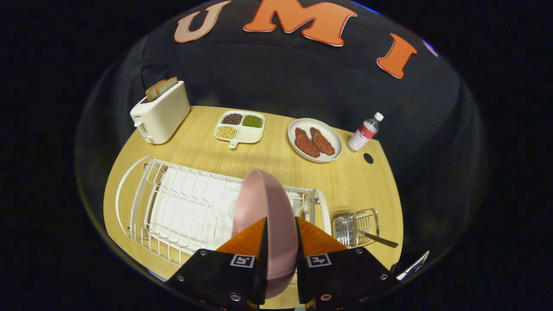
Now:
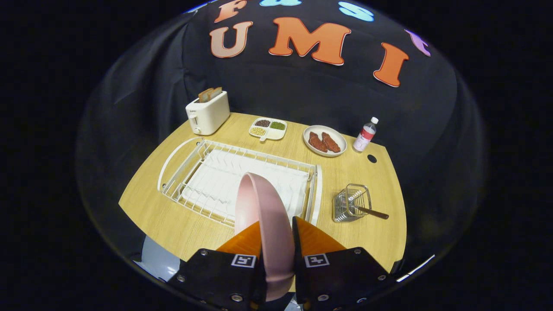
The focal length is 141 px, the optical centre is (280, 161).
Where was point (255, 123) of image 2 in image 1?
[223, 120]
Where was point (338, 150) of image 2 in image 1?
[332, 152]
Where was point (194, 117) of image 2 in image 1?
[140, 124]
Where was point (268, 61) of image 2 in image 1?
[243, 39]
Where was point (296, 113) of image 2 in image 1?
[275, 102]
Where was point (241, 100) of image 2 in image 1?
[205, 88]
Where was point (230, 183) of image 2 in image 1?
[199, 218]
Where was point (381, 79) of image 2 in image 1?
[385, 68]
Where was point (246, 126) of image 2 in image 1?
[210, 126]
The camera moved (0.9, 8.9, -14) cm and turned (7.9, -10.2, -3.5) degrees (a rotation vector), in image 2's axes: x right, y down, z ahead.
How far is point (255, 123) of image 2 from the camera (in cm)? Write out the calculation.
Match in image 1: (223, 120)
Lens distortion: too large to triangulate
Estimated depth ≈ 60.9 cm
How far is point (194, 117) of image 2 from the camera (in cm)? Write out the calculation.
Match in image 1: (140, 124)
Lens distortion: too large to triangulate
Estimated depth ≈ 43.6 cm
